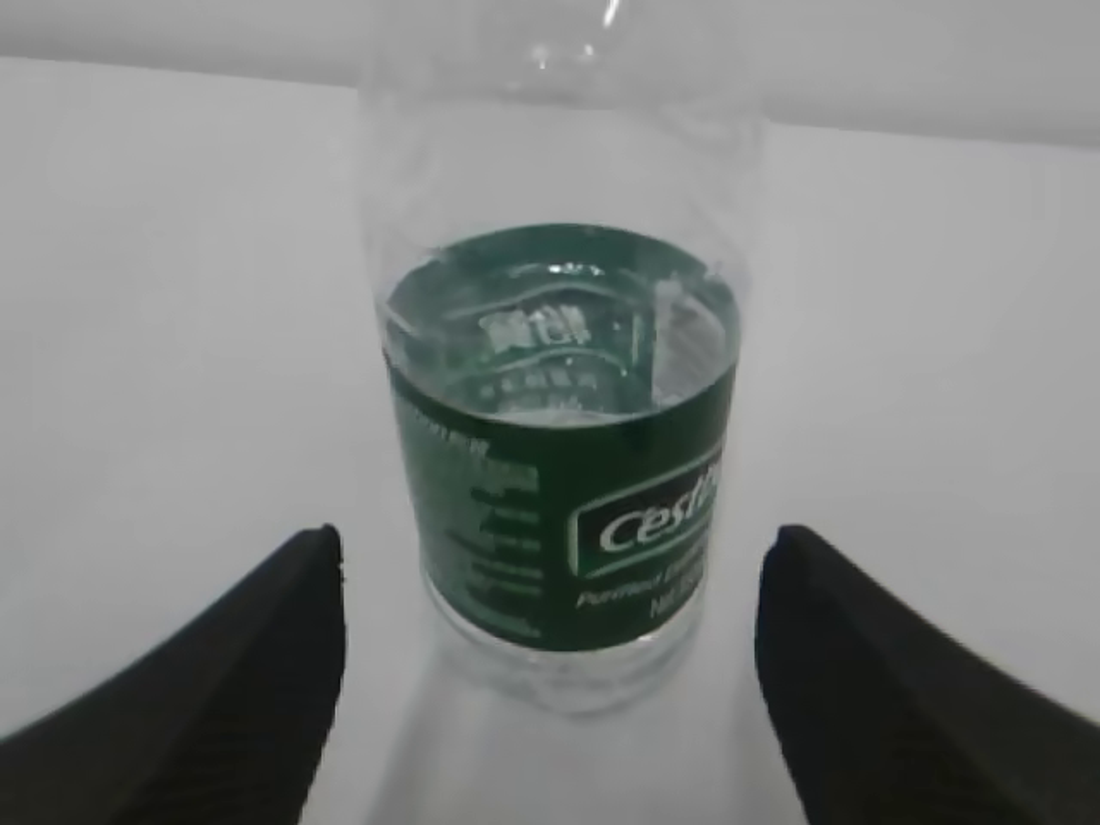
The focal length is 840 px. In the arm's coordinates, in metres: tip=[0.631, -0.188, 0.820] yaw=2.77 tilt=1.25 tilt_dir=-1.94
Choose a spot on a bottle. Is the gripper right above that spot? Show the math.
Bottle: pixel (556, 146)
Spot straight below the gripper: (548, 761)
Error right in the picture ≈ 0.010 m
Error up in the picture ≈ 0.288 m
Picture right, in the arm's axes = (cos(yaw), sin(yaw)) = (cos(2.77), sin(2.77)) = (-0.932, 0.363)
Picture up, in the arm's axes = (-sin(yaw), cos(yaw)) = (-0.363, -0.932)
Move = error right × picture right + error up × picture up = 0.010 × (-0.932, 0.363) + 0.288 × (-0.363, -0.932) = (-0.114, -0.265) m
Target = tip + move = (0.631, -0.188) + (-0.114, -0.265) = (0.517, -0.453) m
Distance to move = √((-0.114)² + (-0.265)²) = 0.288 m
Lined up (within 0.02 m)? 0.288 ≥ 0.02, so no
